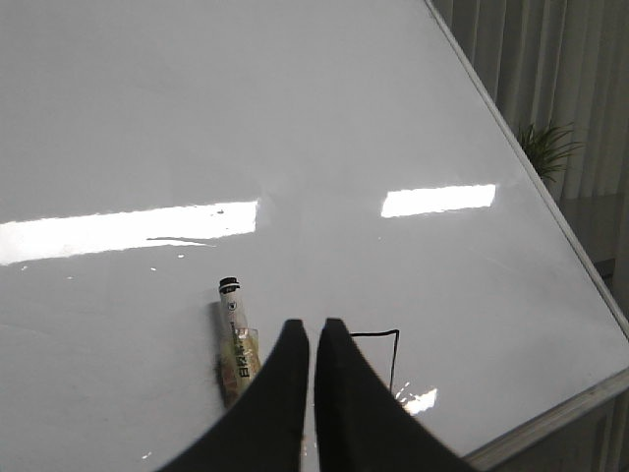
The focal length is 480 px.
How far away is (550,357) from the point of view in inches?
20.84

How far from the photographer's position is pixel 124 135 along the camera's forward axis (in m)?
0.401

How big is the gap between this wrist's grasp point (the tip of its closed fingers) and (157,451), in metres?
0.238

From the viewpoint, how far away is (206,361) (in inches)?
13.61

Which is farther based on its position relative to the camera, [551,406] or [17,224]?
[551,406]

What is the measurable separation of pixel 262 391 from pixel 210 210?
338 mm

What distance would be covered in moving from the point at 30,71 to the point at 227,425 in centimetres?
40.5

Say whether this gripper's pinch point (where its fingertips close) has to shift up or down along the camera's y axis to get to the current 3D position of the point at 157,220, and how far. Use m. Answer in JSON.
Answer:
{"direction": "up", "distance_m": 0.030}

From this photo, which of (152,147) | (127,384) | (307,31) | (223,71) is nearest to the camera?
(127,384)

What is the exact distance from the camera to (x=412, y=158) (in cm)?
58.2

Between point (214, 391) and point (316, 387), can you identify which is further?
point (214, 391)

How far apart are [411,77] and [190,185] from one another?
0.388 m

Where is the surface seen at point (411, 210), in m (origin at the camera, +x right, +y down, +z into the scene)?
(0.106, -0.006, 0.536)

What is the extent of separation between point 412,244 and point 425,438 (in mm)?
449

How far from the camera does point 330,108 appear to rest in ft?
1.803

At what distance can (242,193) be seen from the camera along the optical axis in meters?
0.433

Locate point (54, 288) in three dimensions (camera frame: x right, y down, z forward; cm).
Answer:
(-16.9, 4.7, 31.8)

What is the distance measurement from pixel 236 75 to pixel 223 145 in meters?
0.094

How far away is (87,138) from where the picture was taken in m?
0.383

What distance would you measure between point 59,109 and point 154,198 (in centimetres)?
10.0

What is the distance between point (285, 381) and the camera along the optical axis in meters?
0.084

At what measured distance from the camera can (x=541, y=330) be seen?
0.545m

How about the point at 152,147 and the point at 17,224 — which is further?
the point at 152,147

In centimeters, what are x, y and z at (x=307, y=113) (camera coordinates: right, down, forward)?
(-0.9, -11.2, 52.7)

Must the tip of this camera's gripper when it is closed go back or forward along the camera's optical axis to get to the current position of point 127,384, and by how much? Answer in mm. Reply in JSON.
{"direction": "forward", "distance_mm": 196}

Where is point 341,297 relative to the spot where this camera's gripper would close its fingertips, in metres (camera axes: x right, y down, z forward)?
(0.024, 0.039, 0.317)

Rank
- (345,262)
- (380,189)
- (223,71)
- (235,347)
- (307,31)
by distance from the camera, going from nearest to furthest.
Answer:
(235,347) → (345,262) → (223,71) → (380,189) → (307,31)
